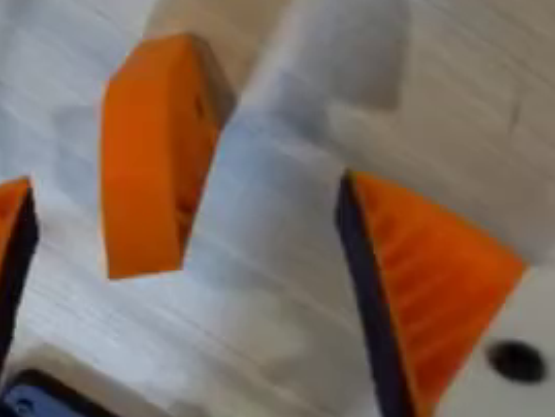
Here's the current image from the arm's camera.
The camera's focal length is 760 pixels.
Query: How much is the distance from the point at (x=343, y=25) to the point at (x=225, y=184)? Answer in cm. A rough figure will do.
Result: 7 centimeters
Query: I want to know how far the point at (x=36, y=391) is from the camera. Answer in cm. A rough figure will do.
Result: 31 centimeters
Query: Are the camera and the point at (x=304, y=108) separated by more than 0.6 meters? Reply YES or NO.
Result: NO
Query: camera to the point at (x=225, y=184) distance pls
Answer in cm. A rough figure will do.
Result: 27 centimeters
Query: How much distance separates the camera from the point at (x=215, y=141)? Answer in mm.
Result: 257 millimeters
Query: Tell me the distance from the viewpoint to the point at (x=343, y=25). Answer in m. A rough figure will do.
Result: 0.25 meters
